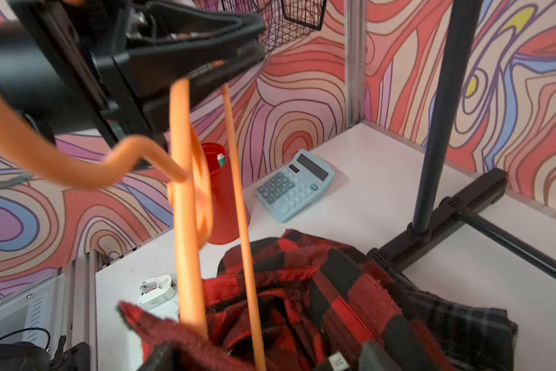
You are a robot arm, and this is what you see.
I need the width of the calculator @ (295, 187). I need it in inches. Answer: 6.0 in
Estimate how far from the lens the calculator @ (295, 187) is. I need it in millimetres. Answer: It's about 566 mm away.
